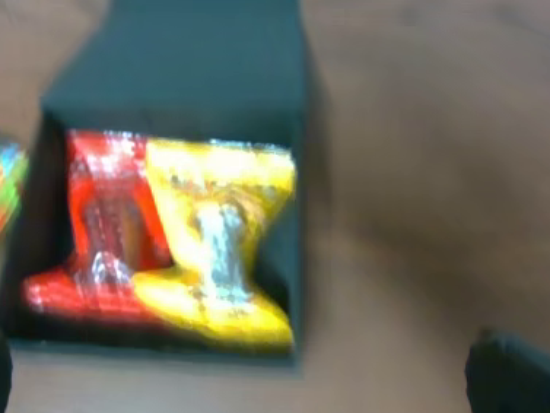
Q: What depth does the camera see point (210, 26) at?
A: around 44.4 cm
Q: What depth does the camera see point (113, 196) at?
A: around 34.3 cm
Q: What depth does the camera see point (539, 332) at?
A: around 36.2 cm
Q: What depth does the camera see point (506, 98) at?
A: around 43.6 cm
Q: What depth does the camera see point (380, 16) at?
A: around 47.1 cm
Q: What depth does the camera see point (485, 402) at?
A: around 9.2 cm
